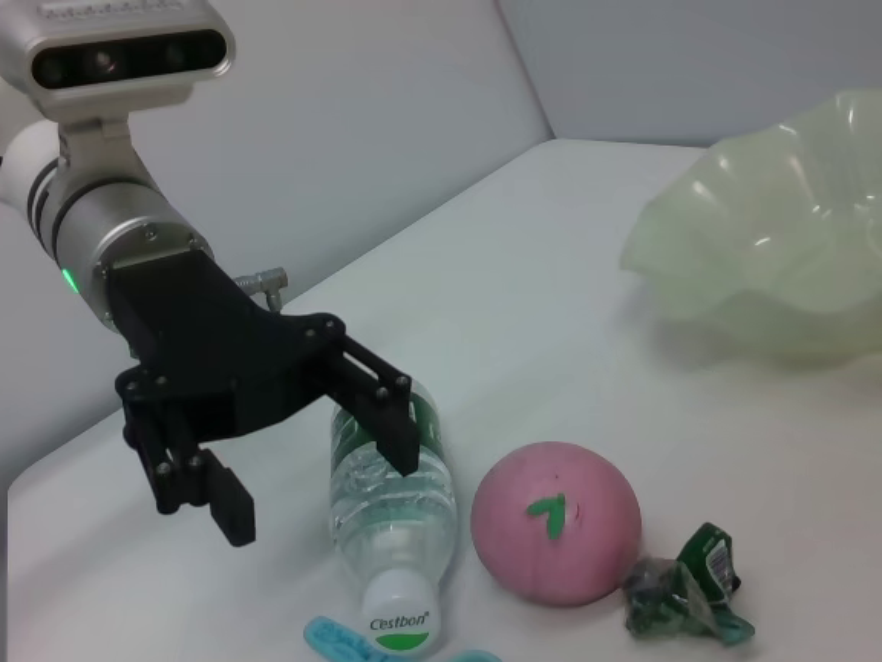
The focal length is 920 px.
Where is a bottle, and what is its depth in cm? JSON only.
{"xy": [394, 521], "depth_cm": 39.9}
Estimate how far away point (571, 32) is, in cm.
78.4
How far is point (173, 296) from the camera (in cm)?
37.2
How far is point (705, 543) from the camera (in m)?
0.33
